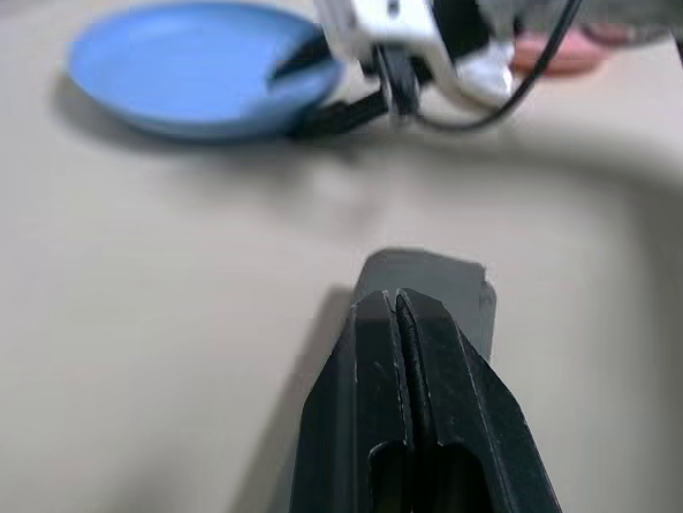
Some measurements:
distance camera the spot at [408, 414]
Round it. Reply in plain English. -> It's 0.06 metres away.
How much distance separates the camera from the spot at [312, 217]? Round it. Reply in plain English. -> 0.25 metres or so.
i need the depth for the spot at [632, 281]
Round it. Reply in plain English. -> Its depth is about 0.23 metres.
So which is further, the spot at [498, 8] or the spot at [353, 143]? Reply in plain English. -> Farther: the spot at [353, 143]
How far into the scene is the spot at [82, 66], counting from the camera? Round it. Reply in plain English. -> Looks like 0.32 metres.
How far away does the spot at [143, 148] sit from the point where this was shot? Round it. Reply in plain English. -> The camera is 0.28 metres from the spot at [143, 148].
